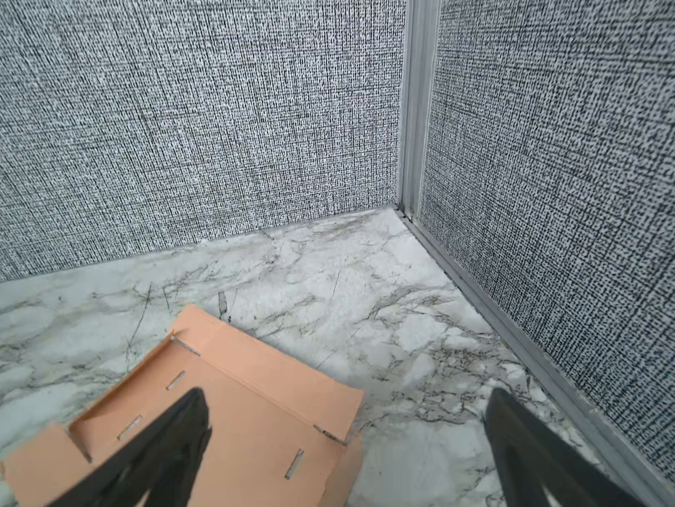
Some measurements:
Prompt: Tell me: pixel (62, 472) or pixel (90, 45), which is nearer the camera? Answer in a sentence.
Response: Pixel (62, 472) is nearer.

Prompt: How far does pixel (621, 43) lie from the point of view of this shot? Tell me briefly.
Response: 19.9 cm or so.

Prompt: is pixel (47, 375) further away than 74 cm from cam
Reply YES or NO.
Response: NO

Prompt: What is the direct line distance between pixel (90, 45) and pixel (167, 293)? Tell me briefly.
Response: approx 30.7 cm

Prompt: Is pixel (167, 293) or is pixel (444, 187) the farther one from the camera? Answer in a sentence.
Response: I think pixel (444, 187).

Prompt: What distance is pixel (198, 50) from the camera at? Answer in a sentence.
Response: That's 38.6 cm.

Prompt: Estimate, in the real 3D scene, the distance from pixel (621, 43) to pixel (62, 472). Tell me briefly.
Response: Close to 52.8 cm.

